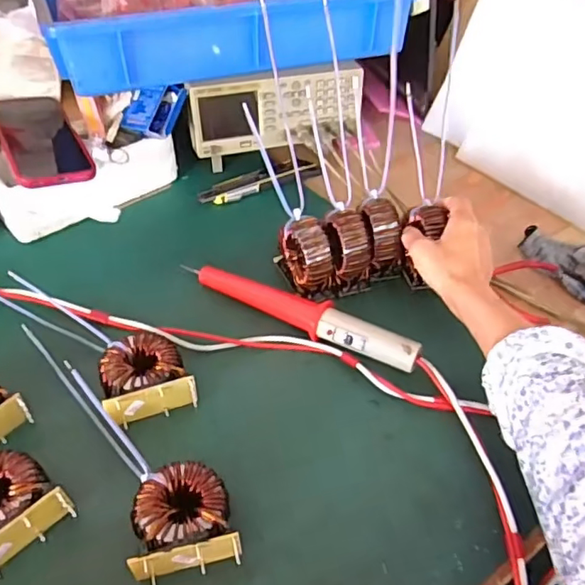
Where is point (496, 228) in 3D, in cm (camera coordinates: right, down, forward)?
(24.6, -7.7, 67.0)

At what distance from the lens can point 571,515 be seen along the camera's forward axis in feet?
1.132

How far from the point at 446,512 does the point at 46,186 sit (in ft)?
1.616

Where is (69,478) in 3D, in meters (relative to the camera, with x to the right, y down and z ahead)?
(-0.182, 0.152, 0.454)

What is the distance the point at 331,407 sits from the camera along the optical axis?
500 mm

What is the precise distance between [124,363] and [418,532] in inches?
11.22

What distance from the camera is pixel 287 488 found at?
455mm

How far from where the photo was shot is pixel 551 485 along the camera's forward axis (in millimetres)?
373

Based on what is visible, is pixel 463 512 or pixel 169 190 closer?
pixel 463 512

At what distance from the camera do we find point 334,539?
0.430 m

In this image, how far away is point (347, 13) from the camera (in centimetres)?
65.2

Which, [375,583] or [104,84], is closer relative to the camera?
[375,583]

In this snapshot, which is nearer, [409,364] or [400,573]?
[400,573]

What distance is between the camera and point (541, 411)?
38.8 centimetres

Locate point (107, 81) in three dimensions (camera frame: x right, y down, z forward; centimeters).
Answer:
(-19.2, -21.9, 59.5)

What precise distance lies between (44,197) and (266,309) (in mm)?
261

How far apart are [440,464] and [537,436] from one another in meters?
0.106

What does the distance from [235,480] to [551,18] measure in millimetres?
634

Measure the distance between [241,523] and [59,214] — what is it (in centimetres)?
38.3

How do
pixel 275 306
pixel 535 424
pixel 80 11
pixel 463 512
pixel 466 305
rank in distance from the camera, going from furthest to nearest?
1. pixel 80 11
2. pixel 275 306
3. pixel 466 305
4. pixel 463 512
5. pixel 535 424

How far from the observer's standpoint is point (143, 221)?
676 millimetres

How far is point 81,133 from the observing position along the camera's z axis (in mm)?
659

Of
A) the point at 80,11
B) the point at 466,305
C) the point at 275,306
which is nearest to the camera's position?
the point at 466,305
